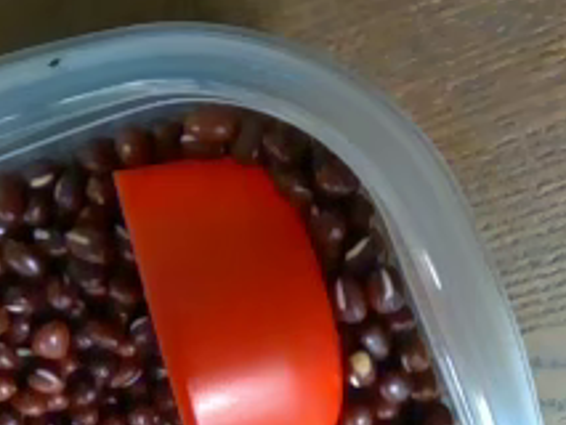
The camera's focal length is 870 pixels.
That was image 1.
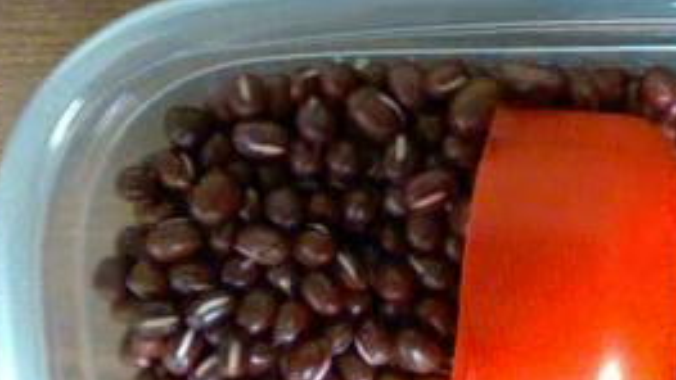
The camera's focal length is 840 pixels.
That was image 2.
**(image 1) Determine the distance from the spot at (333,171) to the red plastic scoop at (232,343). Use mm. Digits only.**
32

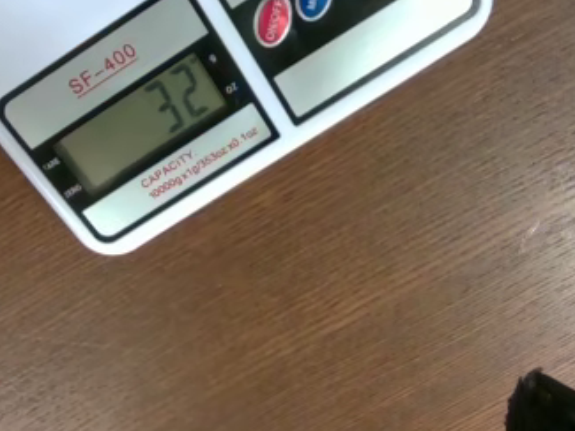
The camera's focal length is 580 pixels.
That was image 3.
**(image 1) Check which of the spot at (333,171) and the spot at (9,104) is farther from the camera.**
spot at (333,171)

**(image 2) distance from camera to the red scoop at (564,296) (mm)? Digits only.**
102

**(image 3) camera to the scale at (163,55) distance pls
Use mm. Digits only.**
168

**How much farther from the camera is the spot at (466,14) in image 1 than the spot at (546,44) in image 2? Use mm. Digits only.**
65

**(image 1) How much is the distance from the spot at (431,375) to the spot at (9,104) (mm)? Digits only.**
81

